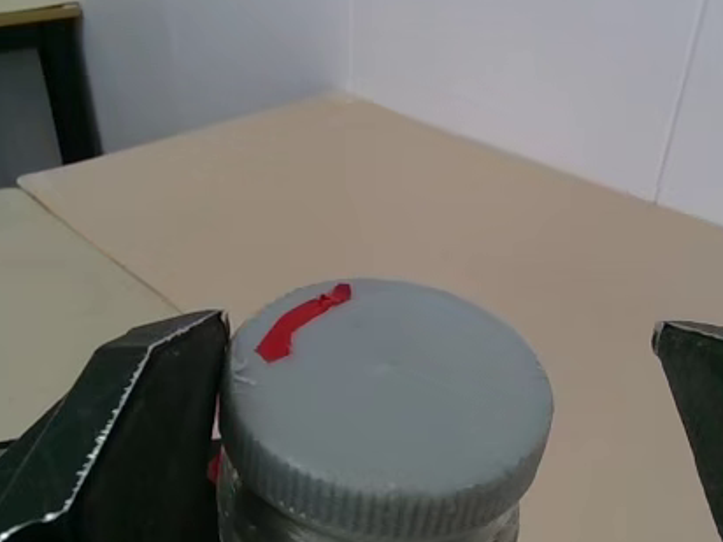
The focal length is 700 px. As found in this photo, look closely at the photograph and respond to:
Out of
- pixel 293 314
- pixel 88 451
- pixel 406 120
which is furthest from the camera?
pixel 406 120

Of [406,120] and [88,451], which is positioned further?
[406,120]

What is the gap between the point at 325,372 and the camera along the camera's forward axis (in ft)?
0.274

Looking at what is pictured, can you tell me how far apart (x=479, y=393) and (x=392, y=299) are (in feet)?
0.072

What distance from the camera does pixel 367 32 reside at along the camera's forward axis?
2.540 feet

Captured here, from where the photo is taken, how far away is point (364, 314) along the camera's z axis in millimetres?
95

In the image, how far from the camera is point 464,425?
0.078 metres

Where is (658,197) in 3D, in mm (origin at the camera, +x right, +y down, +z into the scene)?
(265, -66, 602)

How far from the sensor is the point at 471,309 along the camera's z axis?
0.323ft

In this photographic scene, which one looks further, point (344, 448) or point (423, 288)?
point (423, 288)

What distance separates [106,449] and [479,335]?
50mm

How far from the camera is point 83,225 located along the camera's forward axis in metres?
0.532

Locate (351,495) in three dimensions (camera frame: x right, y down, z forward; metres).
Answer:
(-0.001, 0.024, 0.074)

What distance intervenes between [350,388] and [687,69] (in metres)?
0.563

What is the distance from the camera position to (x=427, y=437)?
0.246ft

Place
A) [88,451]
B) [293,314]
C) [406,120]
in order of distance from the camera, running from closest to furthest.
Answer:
[88,451] < [293,314] < [406,120]

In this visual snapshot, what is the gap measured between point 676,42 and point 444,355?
0.551 m

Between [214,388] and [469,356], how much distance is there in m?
0.032

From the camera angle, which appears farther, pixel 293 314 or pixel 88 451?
pixel 293 314

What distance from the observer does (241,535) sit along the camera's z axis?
0.083 meters

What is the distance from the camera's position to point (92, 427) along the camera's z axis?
0.209 feet

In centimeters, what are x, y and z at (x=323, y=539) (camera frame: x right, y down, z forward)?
(-0.4, 3.1, 7.9)

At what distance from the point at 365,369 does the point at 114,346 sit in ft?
0.094
